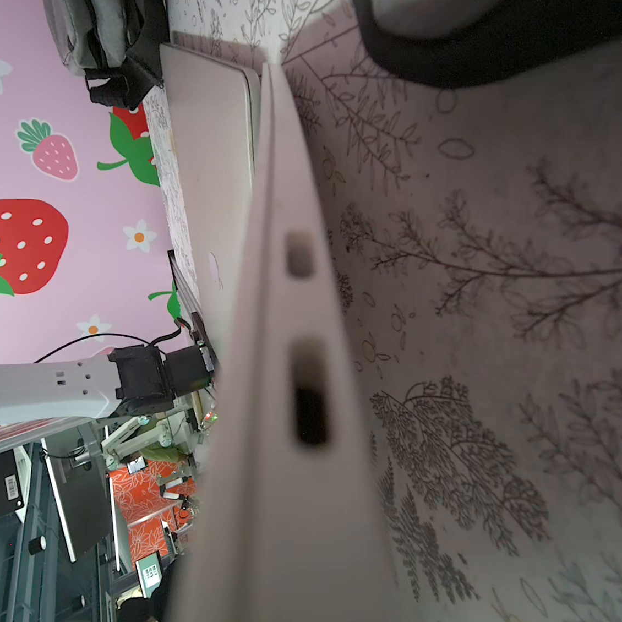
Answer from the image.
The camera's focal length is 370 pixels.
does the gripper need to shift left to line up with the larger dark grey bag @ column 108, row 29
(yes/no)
Yes.
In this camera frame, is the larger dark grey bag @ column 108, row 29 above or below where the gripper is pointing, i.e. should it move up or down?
Up.
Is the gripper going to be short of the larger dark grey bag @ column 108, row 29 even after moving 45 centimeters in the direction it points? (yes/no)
No.
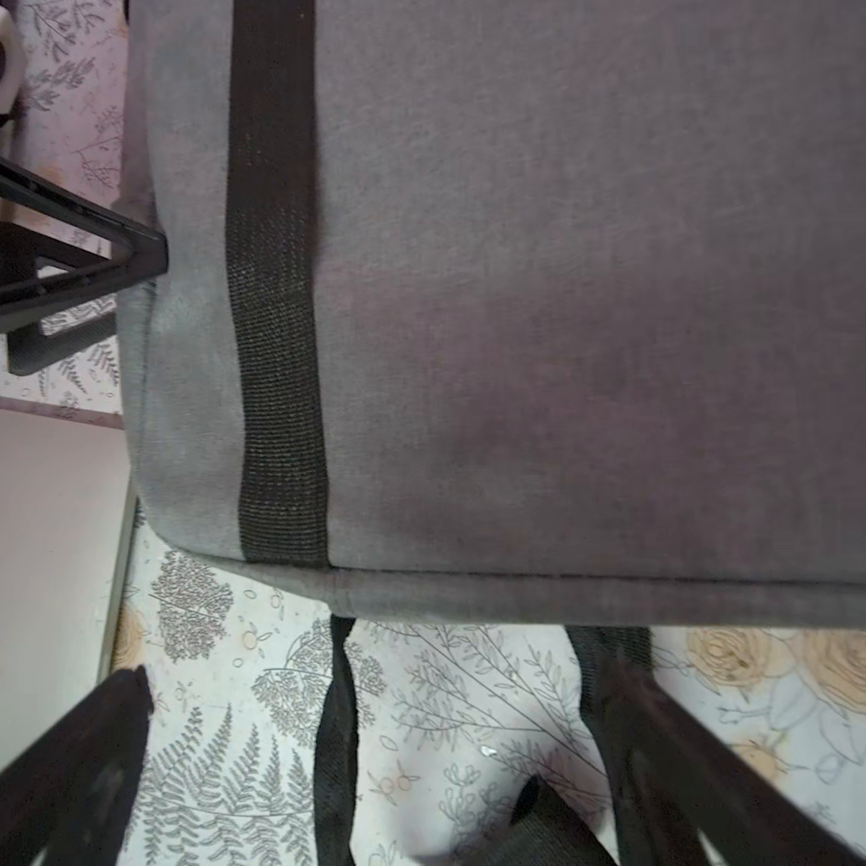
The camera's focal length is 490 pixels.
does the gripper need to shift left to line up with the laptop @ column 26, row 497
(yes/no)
Yes.
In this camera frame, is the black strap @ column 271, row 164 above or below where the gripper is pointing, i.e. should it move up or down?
Up.
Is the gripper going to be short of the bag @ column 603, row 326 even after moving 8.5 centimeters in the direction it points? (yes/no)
No.
